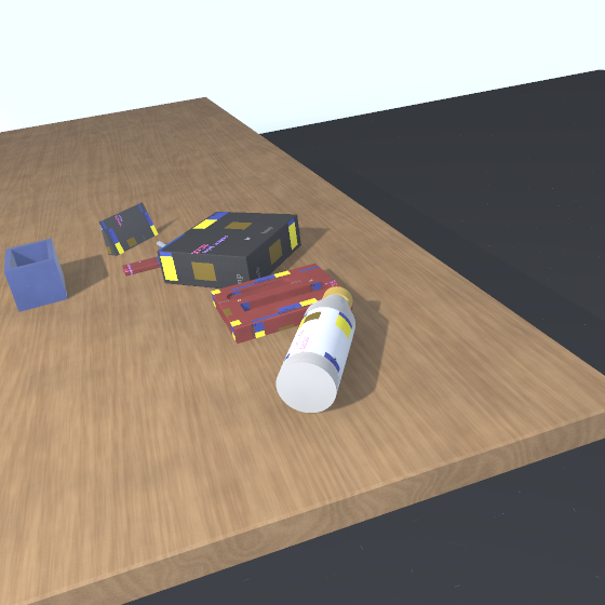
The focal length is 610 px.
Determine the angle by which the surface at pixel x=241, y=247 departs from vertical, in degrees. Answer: 90°.
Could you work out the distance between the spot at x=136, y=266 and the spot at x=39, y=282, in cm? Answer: 12.3 centimetres.
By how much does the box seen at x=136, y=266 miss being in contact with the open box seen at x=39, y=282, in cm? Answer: 7.5 centimetres.
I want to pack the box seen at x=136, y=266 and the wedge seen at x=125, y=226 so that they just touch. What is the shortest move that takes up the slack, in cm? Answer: 5.8 centimetres.
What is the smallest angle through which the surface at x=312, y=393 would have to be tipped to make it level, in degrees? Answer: 90°.
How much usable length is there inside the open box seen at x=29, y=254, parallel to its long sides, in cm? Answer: 7.4 centimetres.
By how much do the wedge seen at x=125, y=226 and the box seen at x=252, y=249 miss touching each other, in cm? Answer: 12.1 centimetres.
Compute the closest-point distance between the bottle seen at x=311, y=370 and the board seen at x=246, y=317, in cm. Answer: 0.8 centimetres.
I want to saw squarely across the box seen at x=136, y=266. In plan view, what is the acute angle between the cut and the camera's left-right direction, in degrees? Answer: 71°.
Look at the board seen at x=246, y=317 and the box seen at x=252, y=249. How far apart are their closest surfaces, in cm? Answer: 0.5 centimetres.
